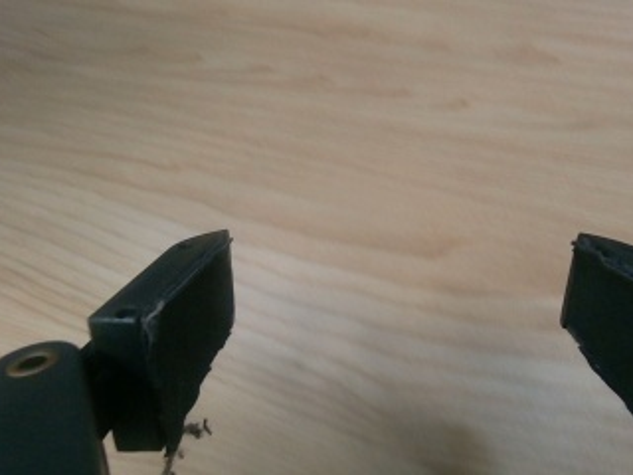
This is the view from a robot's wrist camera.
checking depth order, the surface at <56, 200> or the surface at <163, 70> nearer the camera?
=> surface at <56, 200>
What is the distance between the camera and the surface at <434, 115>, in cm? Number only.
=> 23.2
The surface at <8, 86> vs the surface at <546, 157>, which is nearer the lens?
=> surface at <546, 157>
